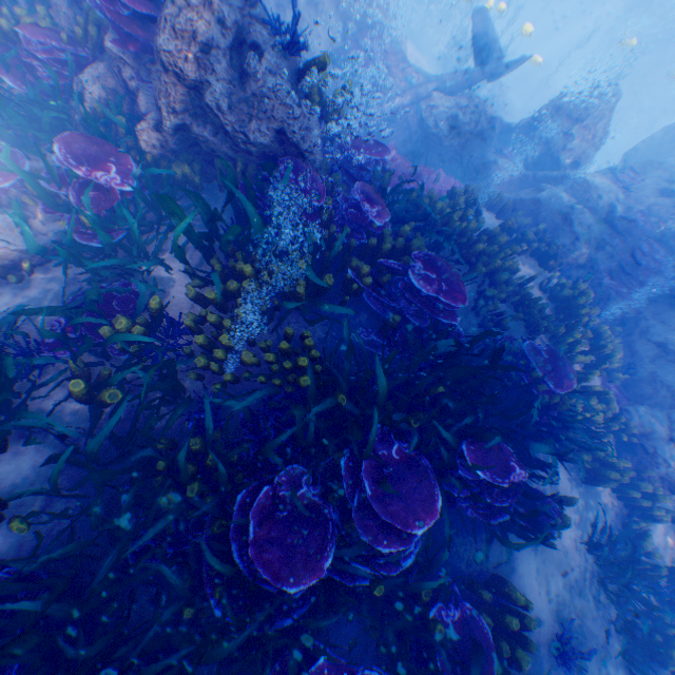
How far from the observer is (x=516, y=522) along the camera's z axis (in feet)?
15.4

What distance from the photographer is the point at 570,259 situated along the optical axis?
9867 millimetres

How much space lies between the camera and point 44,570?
3303 mm

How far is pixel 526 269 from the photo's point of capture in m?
8.59

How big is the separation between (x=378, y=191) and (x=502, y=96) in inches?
1132

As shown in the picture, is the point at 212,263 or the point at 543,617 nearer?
the point at 212,263

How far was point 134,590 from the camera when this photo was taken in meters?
3.48

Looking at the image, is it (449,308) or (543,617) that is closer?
(449,308)

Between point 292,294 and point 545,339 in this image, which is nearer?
point 292,294

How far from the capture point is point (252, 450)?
422 centimetres

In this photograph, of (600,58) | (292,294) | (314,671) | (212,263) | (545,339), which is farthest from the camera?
(600,58)

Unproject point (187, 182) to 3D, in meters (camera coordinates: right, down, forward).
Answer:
(-2.52, -2.59, 5.65)

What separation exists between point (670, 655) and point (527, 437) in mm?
4805

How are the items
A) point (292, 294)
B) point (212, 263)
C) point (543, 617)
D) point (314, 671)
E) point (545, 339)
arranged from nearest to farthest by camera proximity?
point (314, 671) → point (212, 263) → point (292, 294) → point (543, 617) → point (545, 339)

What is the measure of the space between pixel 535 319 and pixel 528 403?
9.80ft

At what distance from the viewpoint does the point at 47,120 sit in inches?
204

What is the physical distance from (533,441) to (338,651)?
3.81 m

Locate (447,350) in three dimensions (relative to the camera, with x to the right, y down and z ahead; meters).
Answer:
(1.57, 0.19, 4.82)

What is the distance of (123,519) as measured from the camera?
334 cm

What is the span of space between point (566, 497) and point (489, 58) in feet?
57.9

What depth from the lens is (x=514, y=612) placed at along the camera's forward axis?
4539 millimetres

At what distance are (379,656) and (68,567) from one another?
3628mm

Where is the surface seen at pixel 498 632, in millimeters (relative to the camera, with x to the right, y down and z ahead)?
(2115, 3876, 4438)
